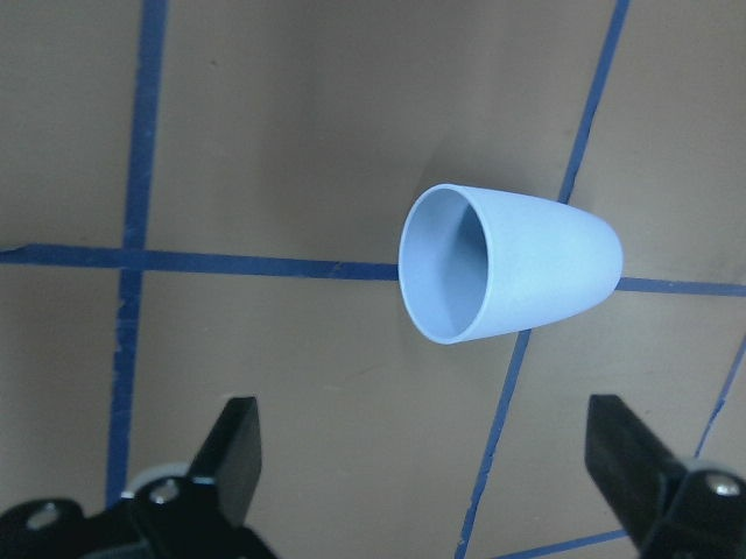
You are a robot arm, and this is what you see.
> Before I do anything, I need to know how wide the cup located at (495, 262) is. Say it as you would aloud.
Sixty-seven millimetres
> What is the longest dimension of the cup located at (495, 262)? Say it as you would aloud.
One hundred twenty millimetres
